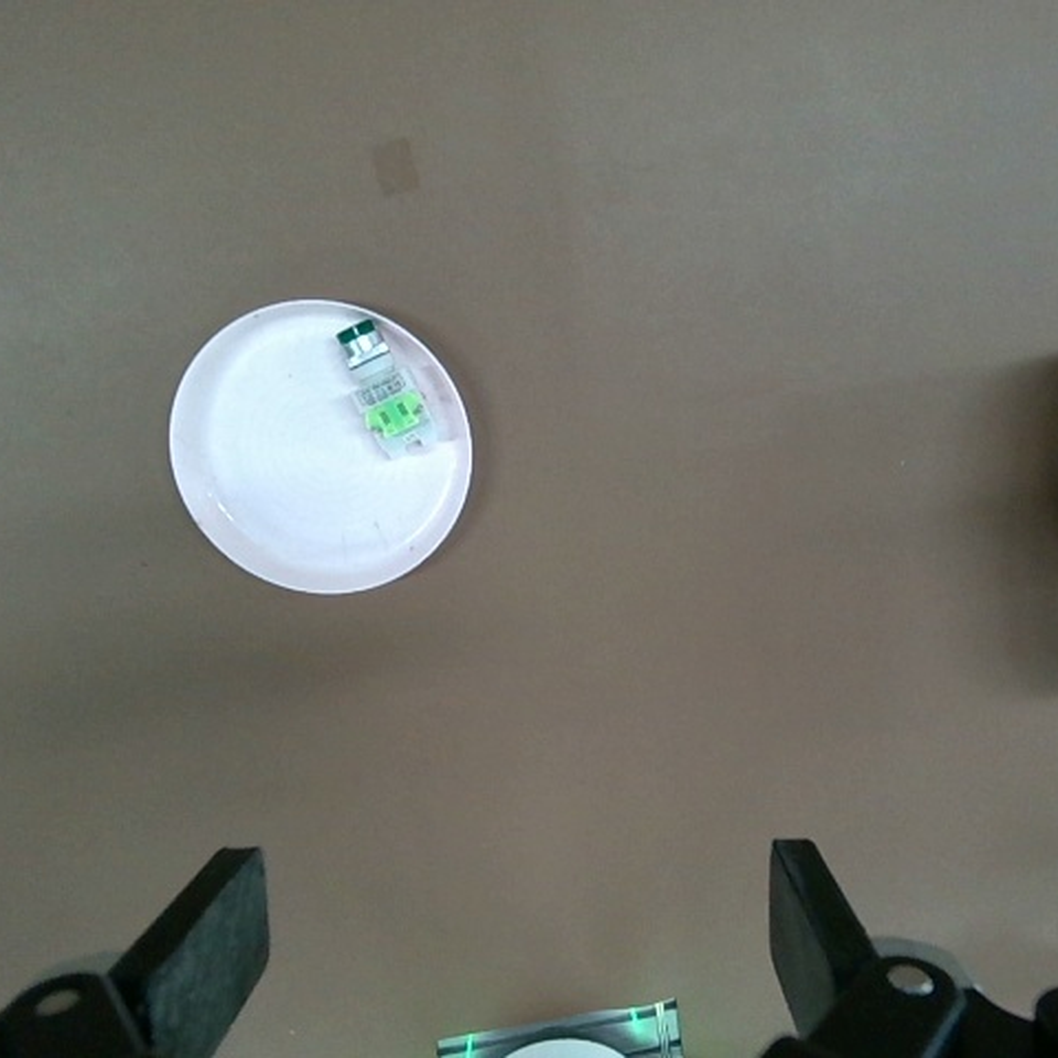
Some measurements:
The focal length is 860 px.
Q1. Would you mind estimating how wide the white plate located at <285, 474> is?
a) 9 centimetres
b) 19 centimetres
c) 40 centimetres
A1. b)

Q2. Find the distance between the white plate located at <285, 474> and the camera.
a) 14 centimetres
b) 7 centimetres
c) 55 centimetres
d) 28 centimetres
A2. c)

